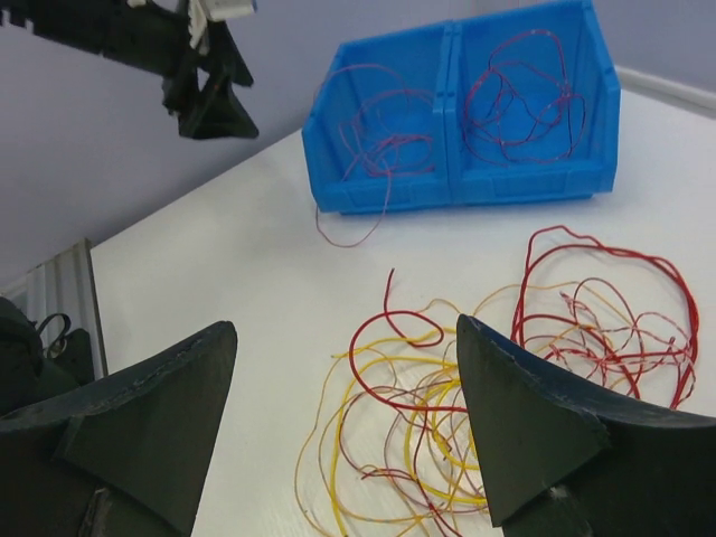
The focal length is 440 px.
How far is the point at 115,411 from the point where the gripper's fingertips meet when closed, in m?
0.082

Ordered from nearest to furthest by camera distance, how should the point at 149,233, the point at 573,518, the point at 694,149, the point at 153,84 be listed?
the point at 573,518 < the point at 694,149 < the point at 153,84 < the point at 149,233

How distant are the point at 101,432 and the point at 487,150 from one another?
1.748 feet

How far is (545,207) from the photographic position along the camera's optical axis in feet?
1.506

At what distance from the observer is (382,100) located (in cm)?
62.4

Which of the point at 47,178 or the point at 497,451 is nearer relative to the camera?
the point at 497,451

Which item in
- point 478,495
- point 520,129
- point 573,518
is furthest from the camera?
point 520,129

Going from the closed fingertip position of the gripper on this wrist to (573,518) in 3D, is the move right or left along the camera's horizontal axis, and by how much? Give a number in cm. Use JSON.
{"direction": "right", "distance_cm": 4.0}

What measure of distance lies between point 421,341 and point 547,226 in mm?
178

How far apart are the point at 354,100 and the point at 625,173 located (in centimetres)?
34.7

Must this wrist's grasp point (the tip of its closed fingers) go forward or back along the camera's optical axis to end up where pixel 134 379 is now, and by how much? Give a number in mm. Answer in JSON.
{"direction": "back", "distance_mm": 56}

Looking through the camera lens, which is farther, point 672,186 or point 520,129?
point 520,129

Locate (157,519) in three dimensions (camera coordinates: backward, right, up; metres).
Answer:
(-0.091, -0.042, -0.052)

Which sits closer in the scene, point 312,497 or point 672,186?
point 312,497

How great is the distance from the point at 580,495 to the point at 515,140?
530 millimetres

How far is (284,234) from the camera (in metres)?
0.543

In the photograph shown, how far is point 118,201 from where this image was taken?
650 millimetres

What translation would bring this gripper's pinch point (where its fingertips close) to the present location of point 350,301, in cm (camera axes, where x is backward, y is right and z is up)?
(-30.0, -0.4, -1.1)

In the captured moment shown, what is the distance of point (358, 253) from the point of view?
488mm

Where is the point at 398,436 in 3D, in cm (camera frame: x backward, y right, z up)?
(-34.8, 3.0, -13.0)

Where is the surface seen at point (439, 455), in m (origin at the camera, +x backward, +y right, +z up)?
(-0.331, 0.059, -0.138)

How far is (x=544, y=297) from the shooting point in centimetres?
39.3

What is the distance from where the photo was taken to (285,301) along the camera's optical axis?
47.3 centimetres

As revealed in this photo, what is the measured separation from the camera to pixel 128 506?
0.264 feet

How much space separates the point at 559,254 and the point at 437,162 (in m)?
0.147

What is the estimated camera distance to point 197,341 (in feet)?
0.388

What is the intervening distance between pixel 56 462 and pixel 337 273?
0.417 meters
